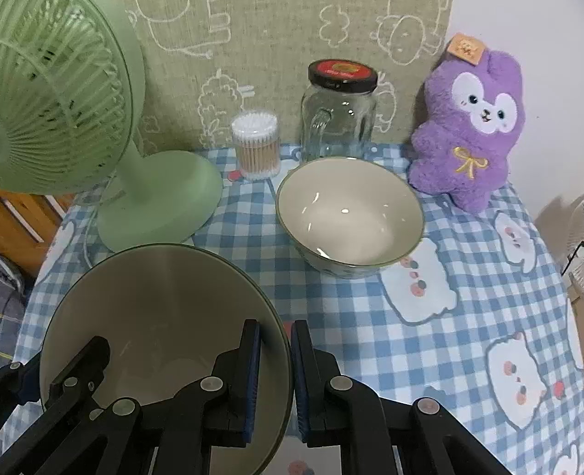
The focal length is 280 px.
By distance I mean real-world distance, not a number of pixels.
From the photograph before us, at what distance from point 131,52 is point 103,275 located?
0.13 metres

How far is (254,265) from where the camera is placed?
0.905ft

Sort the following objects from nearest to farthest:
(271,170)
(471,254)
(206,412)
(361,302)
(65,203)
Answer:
(206,412) < (361,302) < (471,254) < (271,170) < (65,203)

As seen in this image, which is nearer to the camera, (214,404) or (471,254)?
(214,404)

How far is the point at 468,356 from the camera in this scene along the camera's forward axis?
213mm

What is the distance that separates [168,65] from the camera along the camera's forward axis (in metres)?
0.28

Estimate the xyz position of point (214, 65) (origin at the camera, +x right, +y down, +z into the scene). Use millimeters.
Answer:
(-91, -213, 293)

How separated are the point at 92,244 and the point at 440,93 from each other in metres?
0.46

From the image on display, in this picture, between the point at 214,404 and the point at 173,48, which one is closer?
the point at 214,404

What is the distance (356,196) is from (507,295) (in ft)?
0.69

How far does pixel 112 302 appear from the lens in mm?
132

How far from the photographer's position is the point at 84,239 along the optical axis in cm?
29.4

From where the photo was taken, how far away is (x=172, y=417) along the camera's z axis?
0.06m

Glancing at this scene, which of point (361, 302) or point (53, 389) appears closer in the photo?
point (53, 389)

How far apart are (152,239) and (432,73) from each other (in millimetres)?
386

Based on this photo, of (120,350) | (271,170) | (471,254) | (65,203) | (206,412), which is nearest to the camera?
(206,412)

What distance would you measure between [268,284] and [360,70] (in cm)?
23.7

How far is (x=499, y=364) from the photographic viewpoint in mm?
204

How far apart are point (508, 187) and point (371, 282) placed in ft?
1.05

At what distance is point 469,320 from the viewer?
0.23 metres

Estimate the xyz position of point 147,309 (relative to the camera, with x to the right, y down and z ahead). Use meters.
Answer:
(-0.083, 0.041, 0.144)

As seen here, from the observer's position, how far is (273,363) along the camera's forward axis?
0.10 m

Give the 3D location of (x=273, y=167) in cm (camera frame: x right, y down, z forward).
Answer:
(-2.2, -8.7, 34.3)
